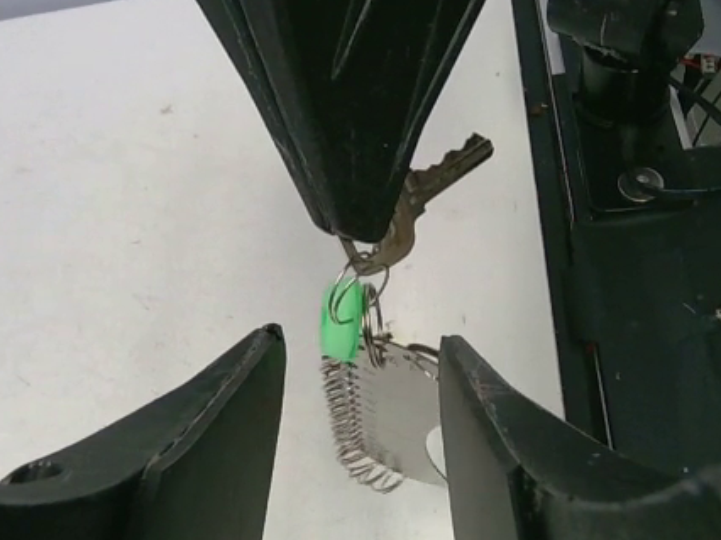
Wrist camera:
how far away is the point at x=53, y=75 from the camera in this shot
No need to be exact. 68 centimeters
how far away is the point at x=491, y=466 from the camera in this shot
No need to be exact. 8 centimeters
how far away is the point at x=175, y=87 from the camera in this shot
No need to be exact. 63 centimeters
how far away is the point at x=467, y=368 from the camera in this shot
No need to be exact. 12 centimeters
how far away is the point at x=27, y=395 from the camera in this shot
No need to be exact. 48 centimeters
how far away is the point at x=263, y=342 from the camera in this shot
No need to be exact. 14 centimeters
